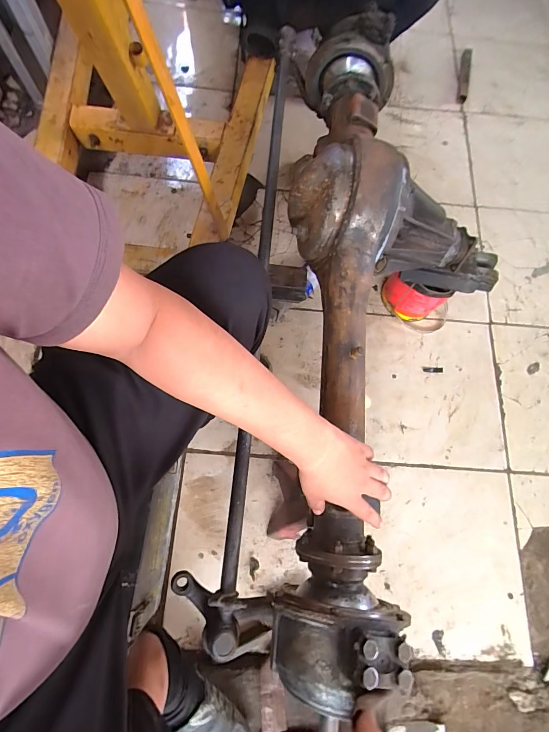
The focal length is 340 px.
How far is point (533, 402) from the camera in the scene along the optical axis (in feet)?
2.78

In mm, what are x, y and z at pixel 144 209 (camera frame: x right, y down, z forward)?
(-366, -440, 966)

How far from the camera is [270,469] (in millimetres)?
818

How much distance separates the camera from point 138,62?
0.66m

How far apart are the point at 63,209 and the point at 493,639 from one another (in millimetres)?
1021

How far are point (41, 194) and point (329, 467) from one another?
34.6cm

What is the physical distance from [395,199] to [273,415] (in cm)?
41.8

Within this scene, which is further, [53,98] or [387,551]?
[53,98]

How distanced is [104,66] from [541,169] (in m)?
1.10

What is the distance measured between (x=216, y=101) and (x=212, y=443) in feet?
3.35

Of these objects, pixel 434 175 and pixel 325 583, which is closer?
pixel 325 583

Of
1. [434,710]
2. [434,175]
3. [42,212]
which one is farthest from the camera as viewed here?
[434,175]

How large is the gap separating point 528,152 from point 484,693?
4.354ft

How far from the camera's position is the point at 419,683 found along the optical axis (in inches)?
27.36

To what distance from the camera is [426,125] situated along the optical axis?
100.8 centimetres

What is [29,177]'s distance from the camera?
0.18 metres

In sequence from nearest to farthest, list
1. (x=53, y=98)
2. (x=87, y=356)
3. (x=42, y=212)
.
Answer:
(x=42, y=212)
(x=87, y=356)
(x=53, y=98)

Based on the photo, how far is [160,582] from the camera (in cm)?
72.2

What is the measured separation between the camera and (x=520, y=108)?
98.3cm

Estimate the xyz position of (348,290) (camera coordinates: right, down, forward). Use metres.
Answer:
(0.124, -0.127, 0.574)

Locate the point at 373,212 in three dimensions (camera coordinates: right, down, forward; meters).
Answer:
(0.159, -0.246, 0.551)

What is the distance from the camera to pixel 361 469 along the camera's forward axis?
435 millimetres

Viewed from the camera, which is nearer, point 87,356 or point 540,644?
point 87,356
